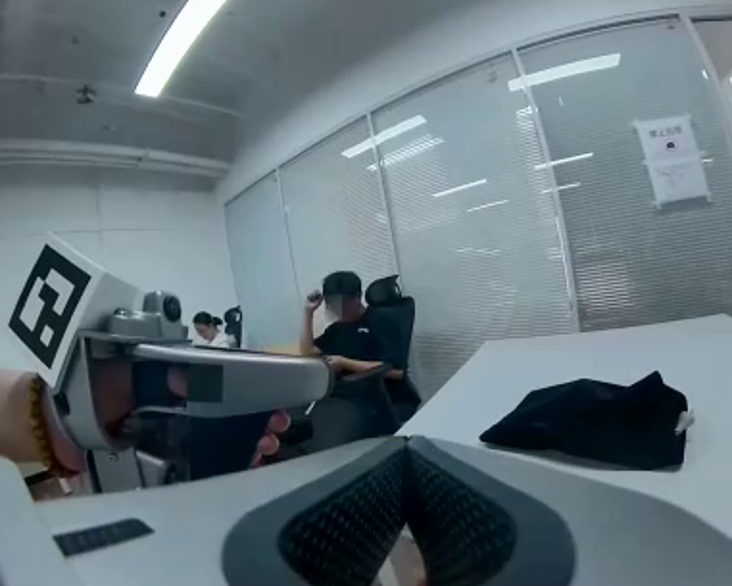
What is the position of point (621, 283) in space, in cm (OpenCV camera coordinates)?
(124.3, -6.0, 111.1)

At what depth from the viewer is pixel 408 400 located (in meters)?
1.391

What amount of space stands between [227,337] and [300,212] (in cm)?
128.9

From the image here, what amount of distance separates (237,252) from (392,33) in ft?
8.421

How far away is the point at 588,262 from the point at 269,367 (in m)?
1.581

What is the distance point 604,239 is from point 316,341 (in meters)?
1.648

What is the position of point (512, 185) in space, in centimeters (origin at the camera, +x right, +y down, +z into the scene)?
(77.0, -59.3, 140.5)

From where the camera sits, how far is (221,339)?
2.586 meters

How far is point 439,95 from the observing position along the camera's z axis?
1.597 metres

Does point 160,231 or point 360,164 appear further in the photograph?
point 160,231

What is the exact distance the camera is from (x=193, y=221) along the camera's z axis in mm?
3085

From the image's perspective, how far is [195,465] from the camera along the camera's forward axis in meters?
0.147

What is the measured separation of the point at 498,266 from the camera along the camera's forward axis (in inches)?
59.27

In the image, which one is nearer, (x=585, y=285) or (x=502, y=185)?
(x=585, y=285)

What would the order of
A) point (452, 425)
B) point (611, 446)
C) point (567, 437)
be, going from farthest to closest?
point (452, 425) → point (567, 437) → point (611, 446)

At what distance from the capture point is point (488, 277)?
154.6 cm

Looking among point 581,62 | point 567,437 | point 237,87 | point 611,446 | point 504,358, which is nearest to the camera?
point 611,446

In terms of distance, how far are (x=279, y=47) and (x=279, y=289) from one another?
235.2cm

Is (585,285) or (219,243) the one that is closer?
(585,285)

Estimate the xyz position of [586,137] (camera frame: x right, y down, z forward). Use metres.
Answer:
(1.080, -0.811, 1.125)

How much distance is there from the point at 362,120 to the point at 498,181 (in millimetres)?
1117

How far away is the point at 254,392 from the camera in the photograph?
13.2 centimetres

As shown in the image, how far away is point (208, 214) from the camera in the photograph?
3.215 metres
